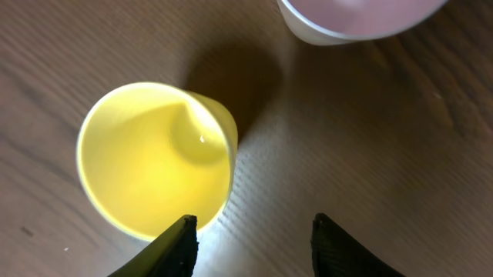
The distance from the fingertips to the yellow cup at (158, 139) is 105 millimetres.
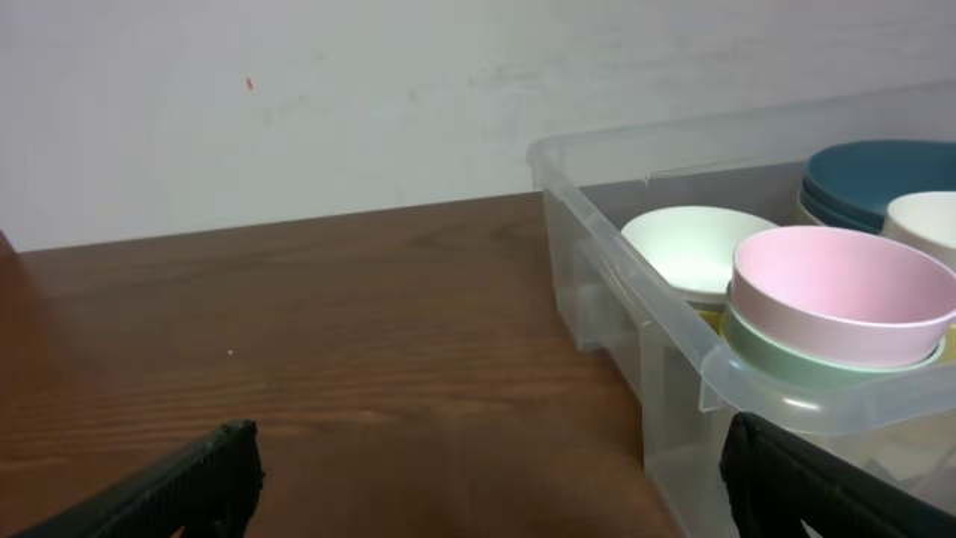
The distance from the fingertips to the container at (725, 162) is 377 millimetres.
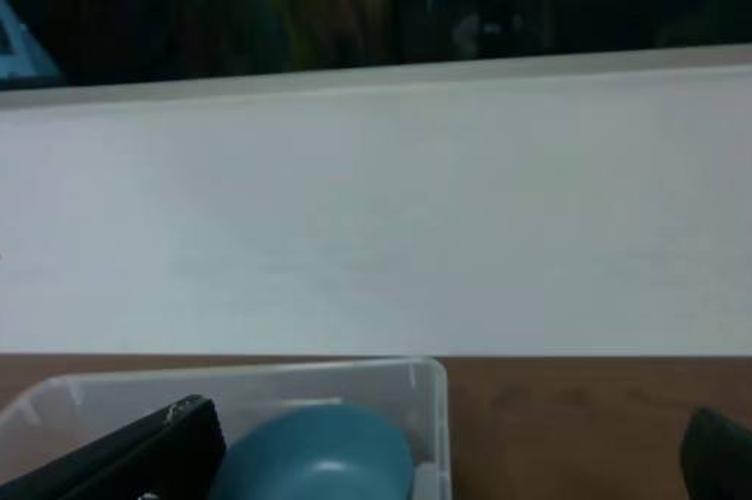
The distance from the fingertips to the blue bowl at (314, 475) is 400 millimetres.
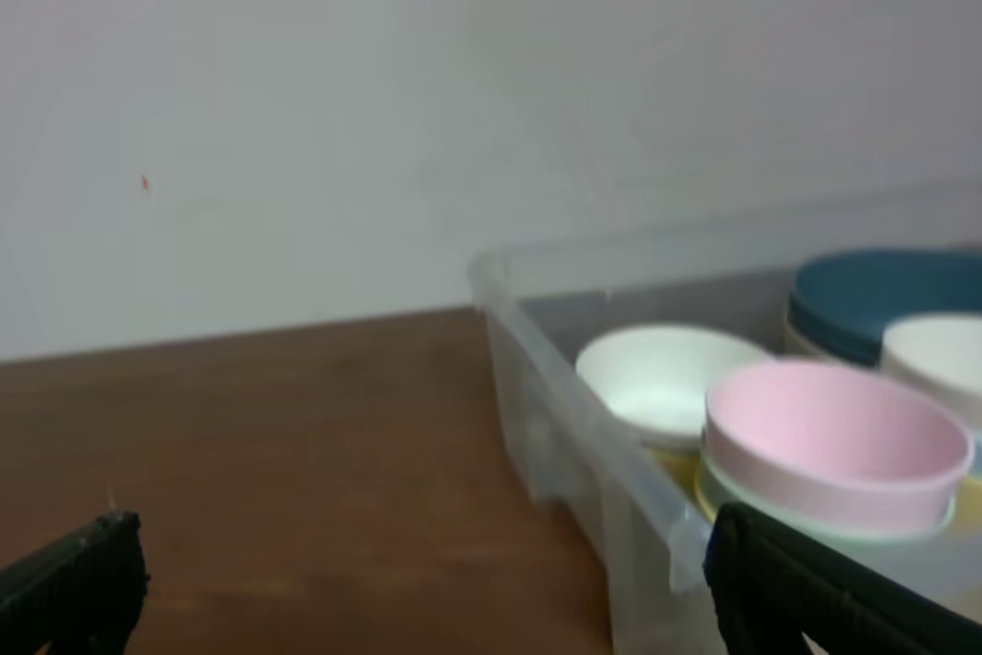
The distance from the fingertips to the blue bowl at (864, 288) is 401 millimetres.
